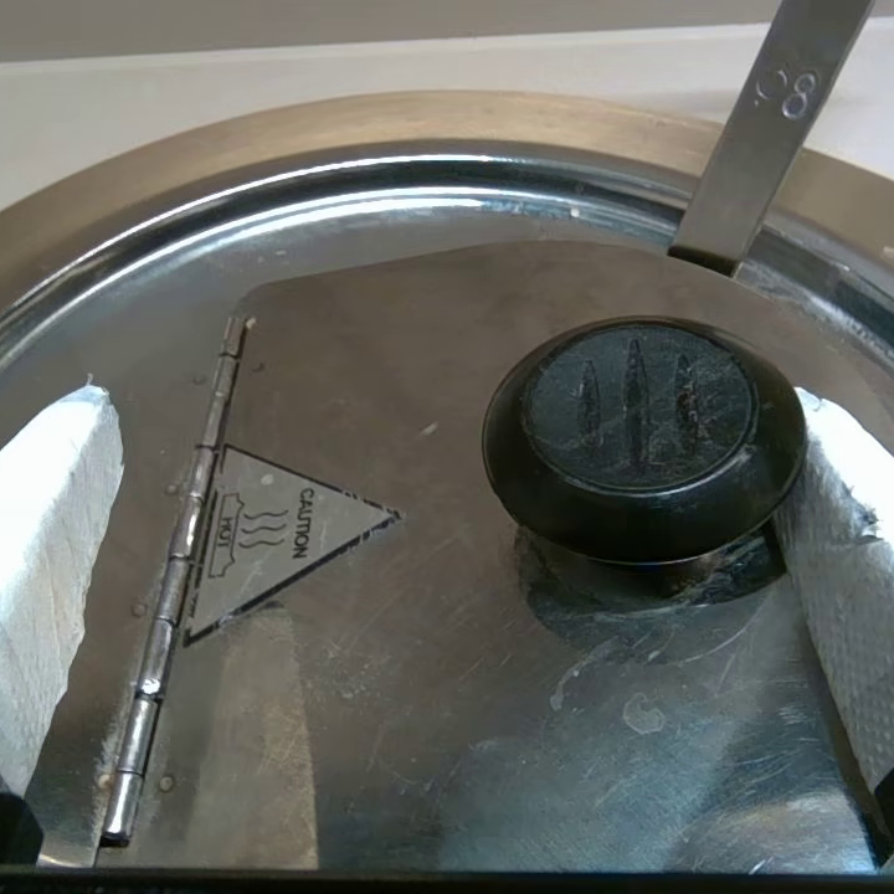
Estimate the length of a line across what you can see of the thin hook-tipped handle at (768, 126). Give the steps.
Physical size ≈ 1.5 cm
Edges: (734, 109), (802, 143)
Size in pixels = √((802 - 734)² + (143 - 109)²) = 76 px
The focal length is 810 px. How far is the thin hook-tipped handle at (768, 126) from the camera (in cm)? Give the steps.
Distance from the camera = focal length · physical size / size in pixels = 810 · 1.5 / 76 = 16.0 cm
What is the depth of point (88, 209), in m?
0.198
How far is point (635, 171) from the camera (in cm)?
18.9
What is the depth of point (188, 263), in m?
0.191
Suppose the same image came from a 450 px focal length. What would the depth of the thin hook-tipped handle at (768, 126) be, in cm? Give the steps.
Distance from the camera = focal length · physical size / size in pixels = 450 · 1.5 / 76 = 8.9 cm
